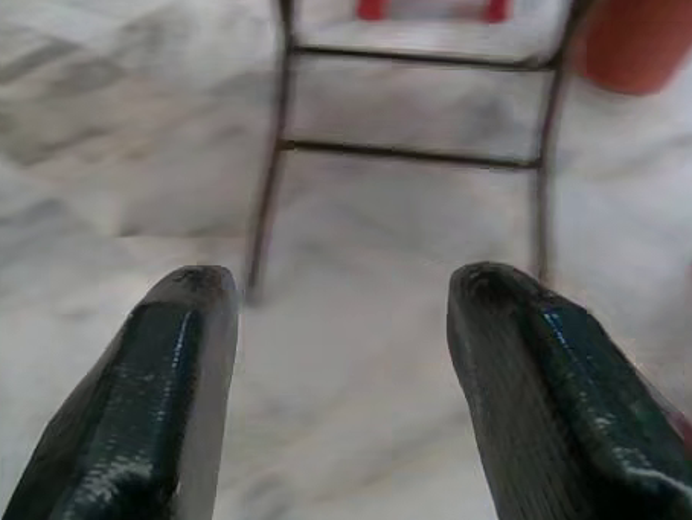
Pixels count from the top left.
Between the spot at pixel column 319, row 458 and the spot at pixel column 483, row 285, the one closer to the camera is the spot at pixel column 483, row 285.
The spot at pixel column 573, row 371 appears at a camera distance of 6.7 centimeters.
Depth comparison of the spot at pixel column 270, row 516 and the spot at pixel column 552, row 324: the farther is the spot at pixel column 270, row 516.
The z-distance from the camera to the spot at pixel column 611, row 371 is 6.7 centimeters.
The estimated distance from the spot at pixel column 611, row 371 to the spot at pixel column 483, row 285 is 2.6 centimeters.
From the lens, the spot at pixel column 639, row 392 is about 6.5 centimeters away.
